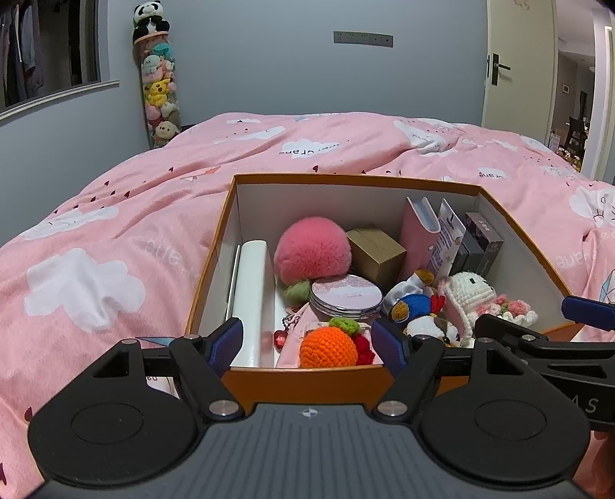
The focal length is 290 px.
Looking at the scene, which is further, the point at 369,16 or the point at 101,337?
the point at 369,16

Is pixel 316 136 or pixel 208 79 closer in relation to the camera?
pixel 316 136

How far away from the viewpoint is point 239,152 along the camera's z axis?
0.650 meters

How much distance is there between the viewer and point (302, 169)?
1.568 feet

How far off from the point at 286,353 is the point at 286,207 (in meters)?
0.161

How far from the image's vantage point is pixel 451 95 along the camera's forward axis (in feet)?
5.647

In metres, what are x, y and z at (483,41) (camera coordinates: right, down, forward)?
(1.325, -1.628, 1.398)

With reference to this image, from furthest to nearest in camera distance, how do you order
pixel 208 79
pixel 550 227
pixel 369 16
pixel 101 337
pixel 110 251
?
pixel 208 79, pixel 369 16, pixel 550 227, pixel 110 251, pixel 101 337

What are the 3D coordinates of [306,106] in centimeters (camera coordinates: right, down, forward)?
(-2.1, -108.7, 188.2)

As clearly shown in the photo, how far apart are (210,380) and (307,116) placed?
49.41 inches

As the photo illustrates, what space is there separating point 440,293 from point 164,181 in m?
0.555

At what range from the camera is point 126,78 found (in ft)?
4.648

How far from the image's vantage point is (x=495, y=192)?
0.383m

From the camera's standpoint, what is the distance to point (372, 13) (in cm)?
144.5

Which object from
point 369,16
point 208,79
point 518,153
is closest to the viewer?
point 518,153

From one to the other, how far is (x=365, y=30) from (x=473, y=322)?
2127mm

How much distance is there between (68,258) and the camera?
22.8cm

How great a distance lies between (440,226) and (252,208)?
20.4 centimetres

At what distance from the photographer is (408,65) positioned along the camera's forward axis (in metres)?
1.647

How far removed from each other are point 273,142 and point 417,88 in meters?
1.659

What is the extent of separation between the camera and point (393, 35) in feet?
5.017

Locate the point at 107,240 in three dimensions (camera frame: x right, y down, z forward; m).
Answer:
(-0.265, -0.020, 0.307)
